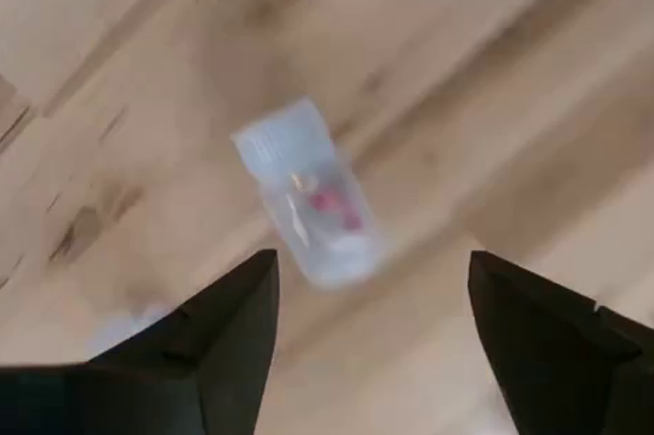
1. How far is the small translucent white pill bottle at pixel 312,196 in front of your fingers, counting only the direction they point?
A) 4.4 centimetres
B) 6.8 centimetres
B
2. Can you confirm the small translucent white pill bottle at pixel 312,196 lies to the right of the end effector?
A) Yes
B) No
B
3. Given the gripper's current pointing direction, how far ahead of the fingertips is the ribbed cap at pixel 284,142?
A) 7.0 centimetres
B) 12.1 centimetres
A
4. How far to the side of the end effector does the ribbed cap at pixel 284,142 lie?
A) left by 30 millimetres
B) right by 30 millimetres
A
